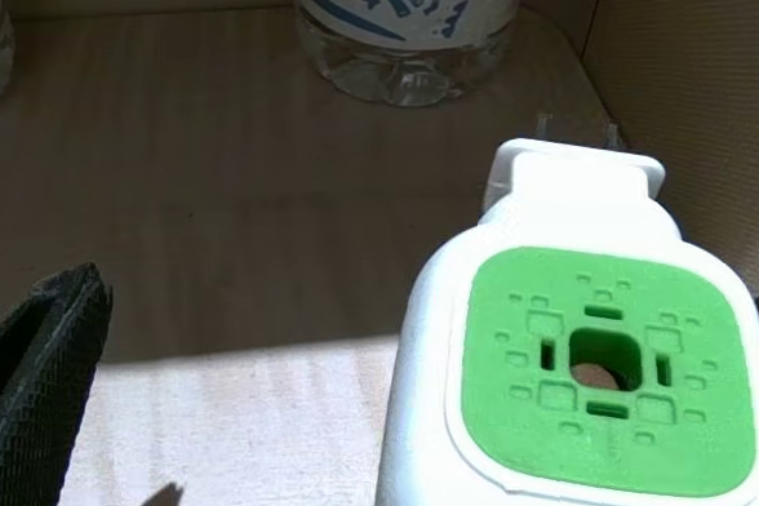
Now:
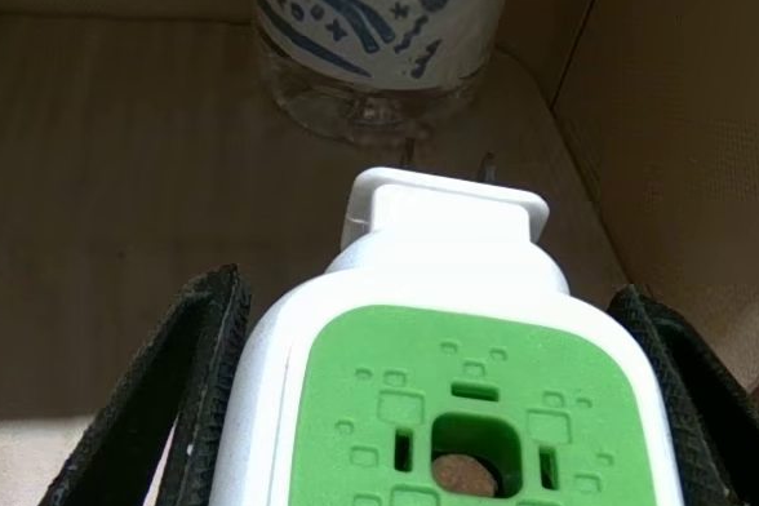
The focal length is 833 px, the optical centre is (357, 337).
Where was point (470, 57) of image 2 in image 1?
[496, 14]
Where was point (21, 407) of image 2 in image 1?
[114, 352]
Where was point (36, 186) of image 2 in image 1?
[111, 165]
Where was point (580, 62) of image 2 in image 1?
[603, 11]
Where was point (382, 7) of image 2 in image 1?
out of view
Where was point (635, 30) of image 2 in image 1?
out of view
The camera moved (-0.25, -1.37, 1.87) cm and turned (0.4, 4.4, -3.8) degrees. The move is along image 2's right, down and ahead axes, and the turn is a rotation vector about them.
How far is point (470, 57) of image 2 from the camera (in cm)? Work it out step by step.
In image 1: (496, 14)
Lens distortion: small
Corrected for the turn = (496, 14) rotated by (-0.4, -4.4, 3.8) degrees = (451, 32)
Shift in y = 32 - 57 = -25 px
Pixels from centre = 32 - 337 = -305 px
Depth = (focal length × move down - pixels from centre × move ahead) / shift = (833 × (-1.37) - (-305) × 1.87) / (-25) = (-1141.21 - (-570.35)) / (-25) = -570.86 / (-25) = 22.8 cm
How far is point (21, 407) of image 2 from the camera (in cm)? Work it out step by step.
In image 1: (114, 352)
Lens distortion: small
Corrected for the turn = (114, 352) rotated by (-0.4, -4.4, 3.8) degrees = (42, 340)
Shift in y = 340 - 407 = -67 px
Pixels from centre = 340 - 337 = 3 px
Depth = (focal length × move down - pixels from centre × move ahead) / shift = (833 × (-1.37) - 3 × 1.87) / (-67) = (-1141.21 - 5.61) / (-67) = -1146.82 / (-67) = 17.1 cm
